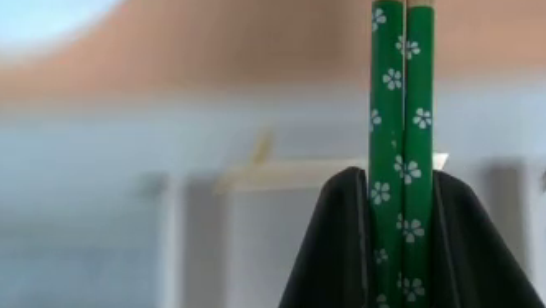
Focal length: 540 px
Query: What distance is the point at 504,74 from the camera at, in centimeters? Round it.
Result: Approximately 23 centimeters.
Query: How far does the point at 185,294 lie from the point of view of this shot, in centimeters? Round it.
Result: Approximately 56 centimeters.
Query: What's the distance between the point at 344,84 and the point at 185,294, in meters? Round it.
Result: Approximately 0.38 meters.
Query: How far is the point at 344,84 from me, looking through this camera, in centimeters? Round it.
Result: Approximately 24 centimeters.
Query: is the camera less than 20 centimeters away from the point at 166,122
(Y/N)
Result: N.
